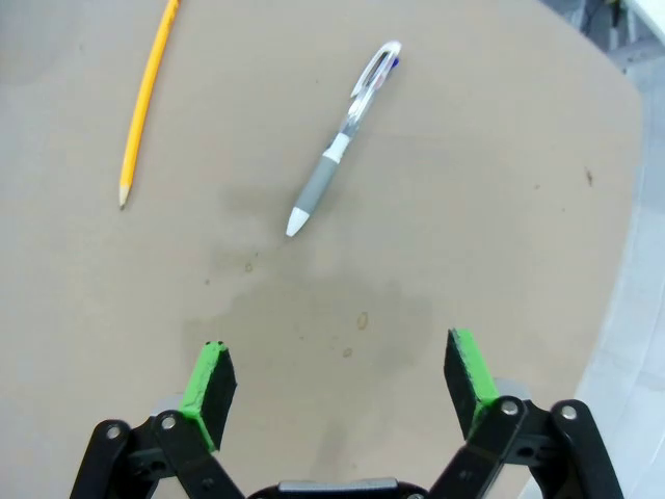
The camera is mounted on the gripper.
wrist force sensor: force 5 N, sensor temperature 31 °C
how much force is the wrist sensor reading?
5 N
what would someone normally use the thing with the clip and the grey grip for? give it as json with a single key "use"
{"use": "writing"}
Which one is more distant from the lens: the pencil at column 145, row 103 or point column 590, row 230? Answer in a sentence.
Given the pencil at column 145, row 103 and point column 590, row 230, the farther one from the lens is point column 590, row 230.
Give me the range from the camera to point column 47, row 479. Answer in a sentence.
Seen from the camera, point column 47, row 479 lies at a depth of 19.7 centimeters.
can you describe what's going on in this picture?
a pencil and a pen are lying apart on a beige surface with a few small stains. two gripper fingers reach in from the bottom of the view, open and not holding anything.
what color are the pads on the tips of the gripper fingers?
bright green and black
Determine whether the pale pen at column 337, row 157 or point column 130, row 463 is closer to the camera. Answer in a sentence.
Of the pale pen at column 337, row 157 and point column 130, row 463, the camera is closer to point column 130, row 463.
